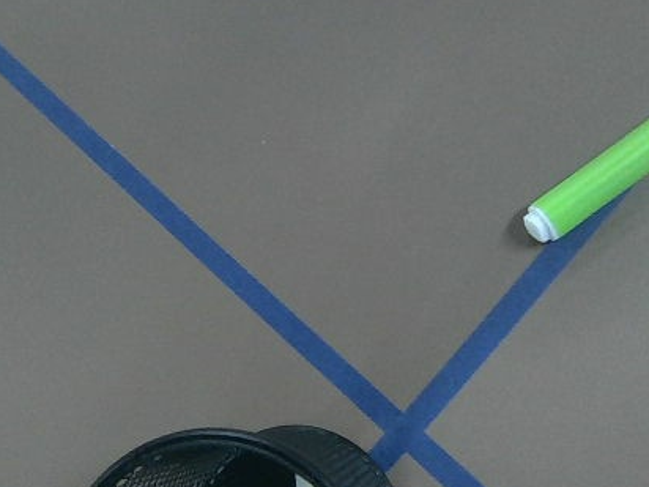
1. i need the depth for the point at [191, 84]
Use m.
The camera is 0.315 m from the point at [191, 84].
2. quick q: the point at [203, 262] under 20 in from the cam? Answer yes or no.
yes
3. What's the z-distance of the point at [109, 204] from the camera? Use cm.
It's roughly 31.2 cm from the lens.
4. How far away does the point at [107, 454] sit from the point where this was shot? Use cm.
The depth is 29.1 cm.
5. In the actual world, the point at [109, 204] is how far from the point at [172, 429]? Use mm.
100 mm or so.
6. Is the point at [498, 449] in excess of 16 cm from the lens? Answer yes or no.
yes
